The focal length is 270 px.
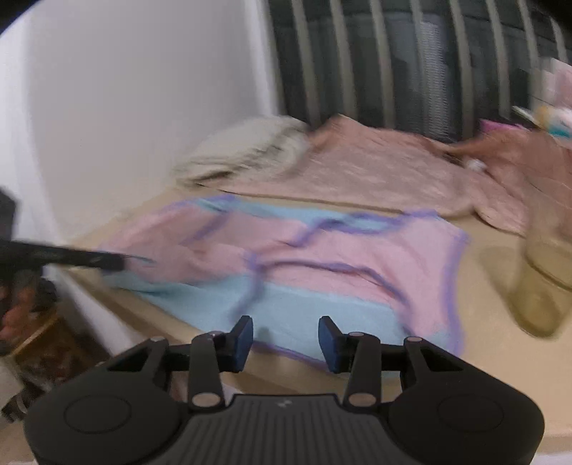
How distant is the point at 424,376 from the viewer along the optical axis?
0.202ft

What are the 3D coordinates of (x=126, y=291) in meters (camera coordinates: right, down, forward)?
(-0.187, 0.037, 0.272)

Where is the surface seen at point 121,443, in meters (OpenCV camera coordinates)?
(-0.033, 0.037, 0.037)

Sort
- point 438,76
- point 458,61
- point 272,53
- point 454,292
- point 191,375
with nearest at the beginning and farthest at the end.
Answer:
point 191,375
point 454,292
point 458,61
point 438,76
point 272,53

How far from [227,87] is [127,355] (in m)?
0.98

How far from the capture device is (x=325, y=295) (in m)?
0.22

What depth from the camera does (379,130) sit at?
75.7 centimetres

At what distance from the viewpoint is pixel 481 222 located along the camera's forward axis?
0.979 ft

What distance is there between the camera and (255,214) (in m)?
0.40

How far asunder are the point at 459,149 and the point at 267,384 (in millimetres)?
663

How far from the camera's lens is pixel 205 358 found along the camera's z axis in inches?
2.94

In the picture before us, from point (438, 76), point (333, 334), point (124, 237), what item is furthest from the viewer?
point (438, 76)

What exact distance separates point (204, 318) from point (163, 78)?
28.05 inches

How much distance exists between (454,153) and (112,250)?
2.552 feet

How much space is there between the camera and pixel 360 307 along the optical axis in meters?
0.20

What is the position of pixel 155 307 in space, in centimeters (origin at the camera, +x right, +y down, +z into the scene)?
(-13.0, 4.8, 24.2)

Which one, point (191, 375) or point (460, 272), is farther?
point (460, 272)

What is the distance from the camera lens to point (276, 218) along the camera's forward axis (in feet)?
1.21

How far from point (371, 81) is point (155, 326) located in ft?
3.04

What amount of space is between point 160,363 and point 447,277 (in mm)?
241

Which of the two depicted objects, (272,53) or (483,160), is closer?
(483,160)

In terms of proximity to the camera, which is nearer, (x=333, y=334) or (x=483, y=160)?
(x=333, y=334)

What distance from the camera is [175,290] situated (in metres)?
0.26
